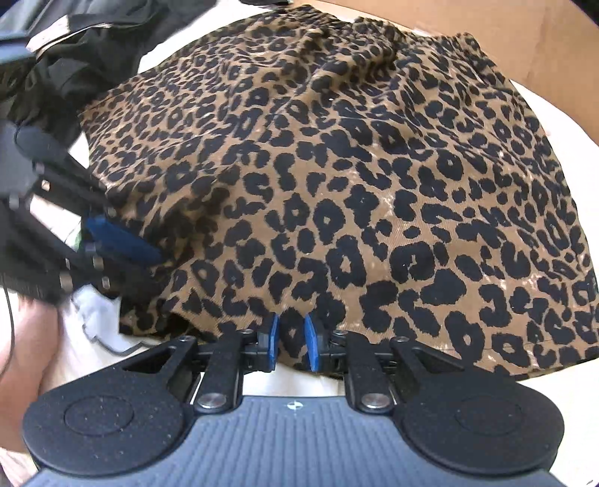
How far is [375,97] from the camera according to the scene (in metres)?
0.24

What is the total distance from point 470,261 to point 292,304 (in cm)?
13.1

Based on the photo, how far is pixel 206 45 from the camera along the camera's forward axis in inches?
13.68

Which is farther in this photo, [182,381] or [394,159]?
[394,159]

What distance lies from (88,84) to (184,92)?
197 millimetres

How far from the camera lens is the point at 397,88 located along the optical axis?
0.748 ft

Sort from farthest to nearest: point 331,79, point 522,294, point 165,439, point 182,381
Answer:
point 331,79
point 522,294
point 182,381
point 165,439

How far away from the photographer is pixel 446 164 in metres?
0.20

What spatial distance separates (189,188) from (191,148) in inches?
2.66

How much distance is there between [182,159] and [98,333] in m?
0.18

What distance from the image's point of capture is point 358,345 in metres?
0.10

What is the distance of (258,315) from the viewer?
7.12 inches

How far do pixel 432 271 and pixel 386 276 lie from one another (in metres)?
0.03

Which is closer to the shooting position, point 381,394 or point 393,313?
point 381,394

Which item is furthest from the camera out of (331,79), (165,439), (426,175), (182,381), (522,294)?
(331,79)

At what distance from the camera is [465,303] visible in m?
0.16

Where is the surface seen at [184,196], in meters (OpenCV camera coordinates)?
(-0.086, -0.043, 0.198)

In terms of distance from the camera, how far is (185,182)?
208mm

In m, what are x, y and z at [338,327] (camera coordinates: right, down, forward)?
(0.028, 0.047, 0.171)

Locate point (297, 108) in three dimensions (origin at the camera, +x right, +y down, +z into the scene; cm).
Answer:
(0.2, -13.4, 23.3)

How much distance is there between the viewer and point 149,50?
1.219ft

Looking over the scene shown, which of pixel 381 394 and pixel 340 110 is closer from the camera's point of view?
pixel 381 394

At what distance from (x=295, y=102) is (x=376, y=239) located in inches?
6.01
